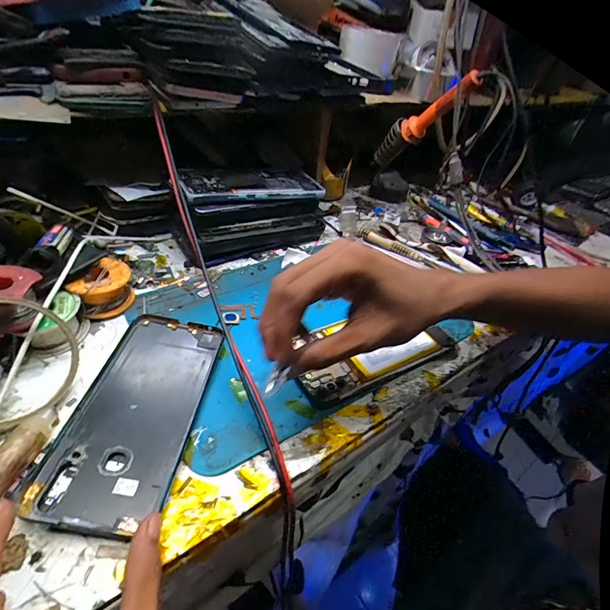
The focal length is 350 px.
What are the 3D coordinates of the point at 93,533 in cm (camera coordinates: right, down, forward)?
(-11.4, 12.3, 19.0)

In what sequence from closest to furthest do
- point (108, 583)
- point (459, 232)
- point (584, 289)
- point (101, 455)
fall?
point (108, 583)
point (101, 455)
point (584, 289)
point (459, 232)

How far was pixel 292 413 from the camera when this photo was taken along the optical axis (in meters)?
0.262

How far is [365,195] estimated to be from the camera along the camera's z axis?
59.6cm

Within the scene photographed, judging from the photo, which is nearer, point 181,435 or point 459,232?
point 181,435

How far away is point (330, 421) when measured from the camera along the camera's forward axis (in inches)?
10.33

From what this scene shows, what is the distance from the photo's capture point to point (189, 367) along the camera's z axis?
27.9 cm

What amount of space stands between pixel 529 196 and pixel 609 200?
19.2 centimetres

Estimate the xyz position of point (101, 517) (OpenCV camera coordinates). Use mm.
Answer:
(-113, 118, 195)

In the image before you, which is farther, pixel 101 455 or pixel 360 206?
pixel 360 206

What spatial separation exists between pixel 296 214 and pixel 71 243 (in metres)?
0.228

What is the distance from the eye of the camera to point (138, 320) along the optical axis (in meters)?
0.300

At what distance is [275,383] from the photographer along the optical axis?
8.08 inches

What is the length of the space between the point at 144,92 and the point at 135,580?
0.374 m

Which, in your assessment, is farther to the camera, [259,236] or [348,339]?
[259,236]

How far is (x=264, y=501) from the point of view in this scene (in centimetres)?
21.8

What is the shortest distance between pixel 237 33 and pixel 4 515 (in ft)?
1.227

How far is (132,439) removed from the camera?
9.06 inches

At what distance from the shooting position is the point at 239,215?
374mm

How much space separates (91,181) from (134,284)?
0.123 meters

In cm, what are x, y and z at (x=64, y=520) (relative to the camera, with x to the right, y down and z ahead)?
(-13.0, 11.6, 19.0)

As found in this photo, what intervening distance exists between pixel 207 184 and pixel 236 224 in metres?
0.050

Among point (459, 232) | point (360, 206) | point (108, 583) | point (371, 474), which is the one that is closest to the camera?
point (108, 583)
